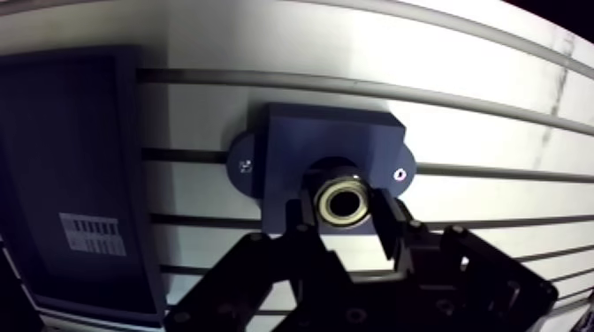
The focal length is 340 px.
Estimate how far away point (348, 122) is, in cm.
17.4
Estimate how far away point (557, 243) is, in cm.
28.1
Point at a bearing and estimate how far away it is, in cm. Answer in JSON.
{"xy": [345, 202], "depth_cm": 17.8}
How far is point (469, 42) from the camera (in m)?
0.177
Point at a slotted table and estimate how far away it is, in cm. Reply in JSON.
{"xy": [495, 110], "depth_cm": 20.7}
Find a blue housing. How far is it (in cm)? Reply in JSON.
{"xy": [329, 133], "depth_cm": 17.5}
